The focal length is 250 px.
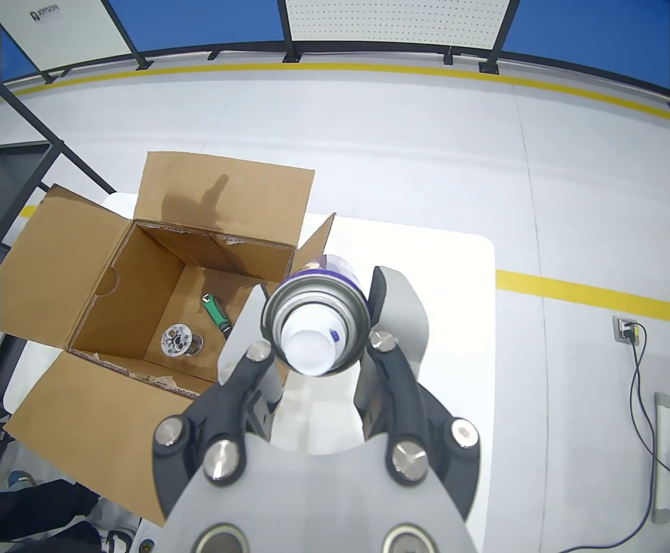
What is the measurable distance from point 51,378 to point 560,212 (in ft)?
6.258

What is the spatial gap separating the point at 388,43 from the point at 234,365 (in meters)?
2.533

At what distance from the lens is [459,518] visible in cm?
4.8

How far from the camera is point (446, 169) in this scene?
1437 mm

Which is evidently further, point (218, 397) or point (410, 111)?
point (410, 111)

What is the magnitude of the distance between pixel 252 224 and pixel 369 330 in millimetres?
322

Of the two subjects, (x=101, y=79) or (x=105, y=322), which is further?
(x=101, y=79)

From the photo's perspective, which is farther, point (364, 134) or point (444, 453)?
point (364, 134)

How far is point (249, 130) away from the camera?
170.6 centimetres

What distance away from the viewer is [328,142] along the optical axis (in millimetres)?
1607

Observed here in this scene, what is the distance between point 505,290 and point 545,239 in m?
0.390

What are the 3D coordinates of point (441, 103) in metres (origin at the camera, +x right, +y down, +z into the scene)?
(0.804, -1.157, 1.679)

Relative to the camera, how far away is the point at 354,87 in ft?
6.023

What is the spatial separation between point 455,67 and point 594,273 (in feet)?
5.740

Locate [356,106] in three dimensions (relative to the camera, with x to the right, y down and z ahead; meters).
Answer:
(0.213, -1.163, 1.741)

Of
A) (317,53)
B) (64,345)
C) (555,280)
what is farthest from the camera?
(317,53)

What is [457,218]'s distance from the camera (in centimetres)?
128.7

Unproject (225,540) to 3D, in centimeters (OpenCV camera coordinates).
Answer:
(-1.9, 5.2, 4.5)

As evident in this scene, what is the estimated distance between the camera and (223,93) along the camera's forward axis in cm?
192.1

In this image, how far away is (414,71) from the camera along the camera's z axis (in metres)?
1.844

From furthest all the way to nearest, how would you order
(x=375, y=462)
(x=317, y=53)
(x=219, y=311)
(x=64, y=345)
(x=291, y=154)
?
(x=317, y=53), (x=291, y=154), (x=219, y=311), (x=64, y=345), (x=375, y=462)

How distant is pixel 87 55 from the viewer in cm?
208.0

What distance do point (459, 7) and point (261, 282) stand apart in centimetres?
226.4
